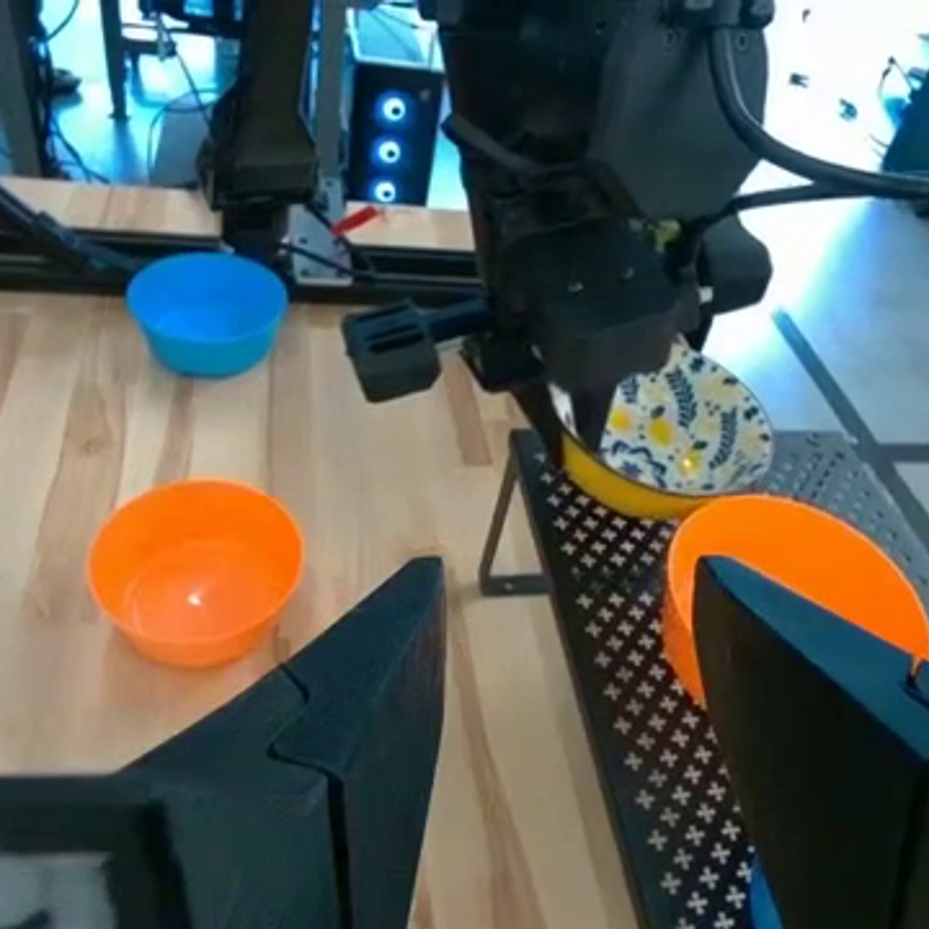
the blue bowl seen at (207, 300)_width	11 cm
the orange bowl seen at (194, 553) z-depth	53 cm
